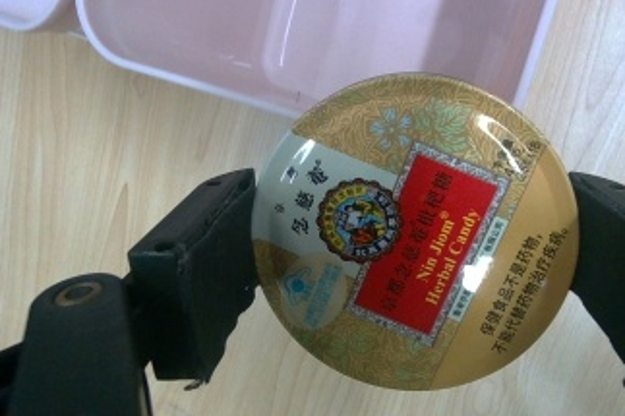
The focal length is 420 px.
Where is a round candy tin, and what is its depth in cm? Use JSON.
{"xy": [416, 209], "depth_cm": 8.5}
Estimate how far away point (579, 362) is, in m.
0.246
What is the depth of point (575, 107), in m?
0.231
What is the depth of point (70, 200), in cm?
31.8
